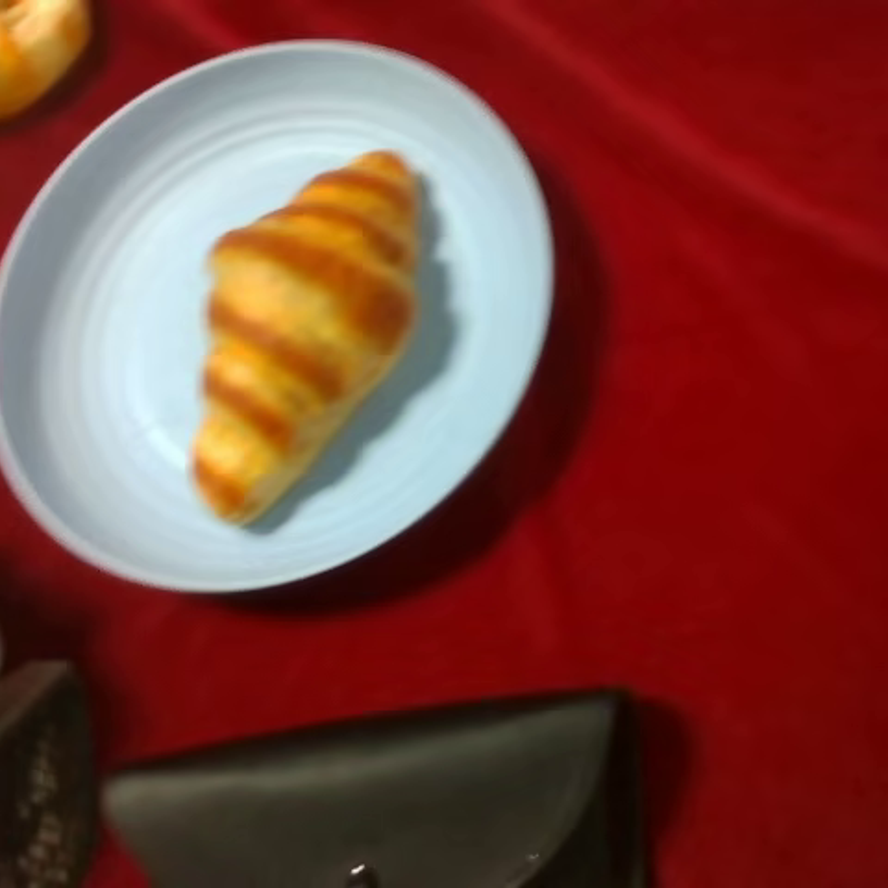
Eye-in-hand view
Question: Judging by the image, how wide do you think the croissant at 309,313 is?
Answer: The breadth of the croissant at 309,313 is about 7.1 cm.

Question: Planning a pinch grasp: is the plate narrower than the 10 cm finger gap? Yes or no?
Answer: no

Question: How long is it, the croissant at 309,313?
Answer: Judging from the image, the croissant at 309,313 is about 11.7 cm long.

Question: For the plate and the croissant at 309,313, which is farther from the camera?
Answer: In terms of distance to the camera, between the plate and the croissant at 309,313 the larger belongs to the plate.

